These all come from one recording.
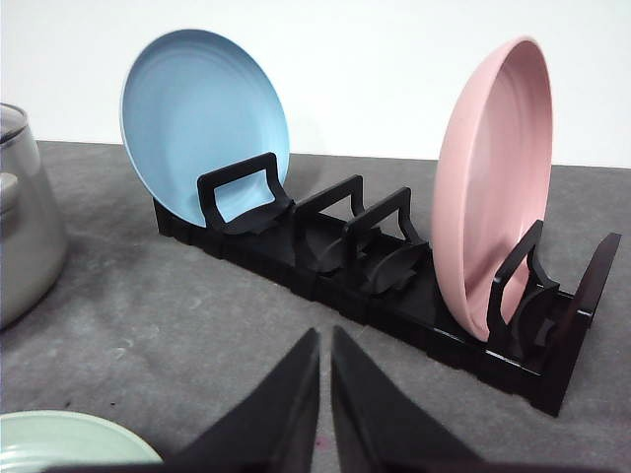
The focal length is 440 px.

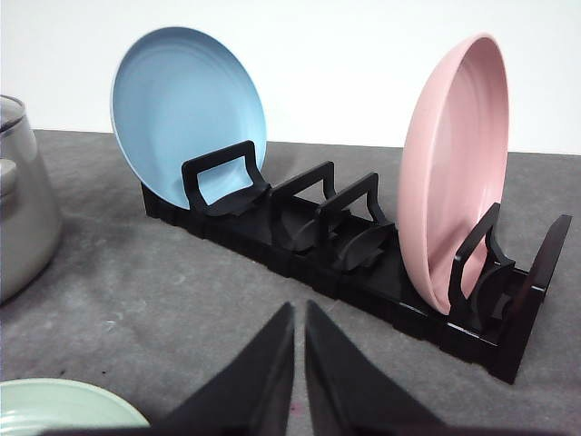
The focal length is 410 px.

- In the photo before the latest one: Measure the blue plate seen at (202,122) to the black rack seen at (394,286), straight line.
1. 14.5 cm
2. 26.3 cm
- 2
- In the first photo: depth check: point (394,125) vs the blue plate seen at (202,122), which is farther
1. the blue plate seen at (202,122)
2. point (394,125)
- 2
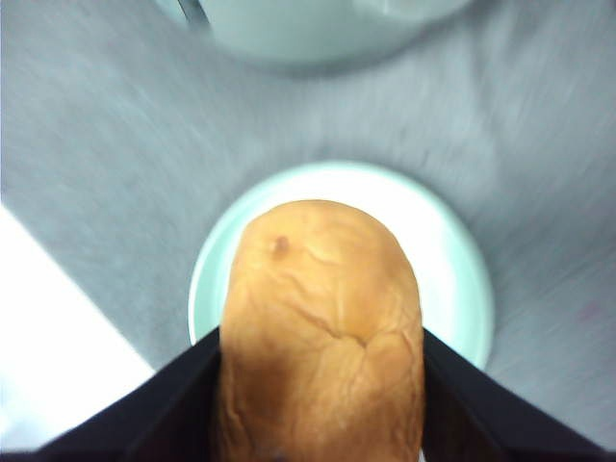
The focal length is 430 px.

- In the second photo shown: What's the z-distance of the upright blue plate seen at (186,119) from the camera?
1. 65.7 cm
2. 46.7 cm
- 2
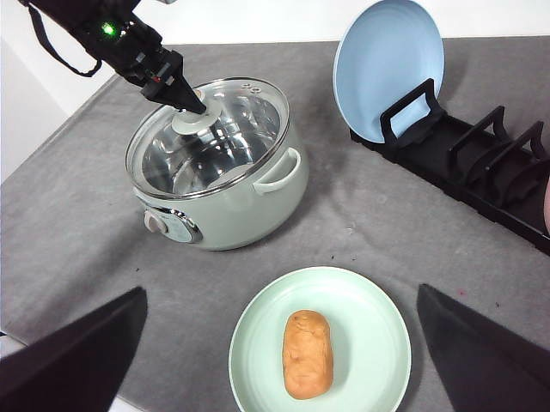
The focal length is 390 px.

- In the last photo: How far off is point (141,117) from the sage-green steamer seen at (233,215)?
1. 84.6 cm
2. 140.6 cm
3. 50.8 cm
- 3
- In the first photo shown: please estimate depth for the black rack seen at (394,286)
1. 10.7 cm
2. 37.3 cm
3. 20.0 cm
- 2
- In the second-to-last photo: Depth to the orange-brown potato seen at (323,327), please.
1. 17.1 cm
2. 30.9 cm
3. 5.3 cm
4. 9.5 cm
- 4
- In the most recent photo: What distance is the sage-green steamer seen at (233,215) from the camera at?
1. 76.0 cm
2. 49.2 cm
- 2
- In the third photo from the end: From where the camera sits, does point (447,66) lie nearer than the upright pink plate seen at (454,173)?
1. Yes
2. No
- 1
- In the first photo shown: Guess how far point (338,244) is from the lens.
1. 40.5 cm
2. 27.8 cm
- 1
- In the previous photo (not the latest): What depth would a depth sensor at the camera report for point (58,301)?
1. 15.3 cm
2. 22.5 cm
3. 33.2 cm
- 3
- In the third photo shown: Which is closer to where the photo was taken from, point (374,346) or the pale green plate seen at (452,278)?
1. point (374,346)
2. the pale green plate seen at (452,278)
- 1
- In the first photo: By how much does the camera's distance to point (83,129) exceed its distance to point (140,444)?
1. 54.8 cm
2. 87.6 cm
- 1
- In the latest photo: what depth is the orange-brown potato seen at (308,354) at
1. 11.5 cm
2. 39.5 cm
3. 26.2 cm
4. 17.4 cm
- 2
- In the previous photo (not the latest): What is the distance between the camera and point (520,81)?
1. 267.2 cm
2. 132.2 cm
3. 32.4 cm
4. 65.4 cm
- 3
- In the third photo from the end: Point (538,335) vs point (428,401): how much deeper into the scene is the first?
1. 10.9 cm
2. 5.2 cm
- 2
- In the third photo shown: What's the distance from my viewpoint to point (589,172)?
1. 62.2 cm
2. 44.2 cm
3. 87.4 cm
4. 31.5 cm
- 4
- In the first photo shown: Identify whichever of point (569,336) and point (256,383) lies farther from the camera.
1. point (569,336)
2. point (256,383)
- 2
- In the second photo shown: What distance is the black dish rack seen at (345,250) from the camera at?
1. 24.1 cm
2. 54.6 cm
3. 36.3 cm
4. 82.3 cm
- 3
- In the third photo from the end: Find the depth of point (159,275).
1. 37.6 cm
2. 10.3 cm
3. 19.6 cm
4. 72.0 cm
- 1
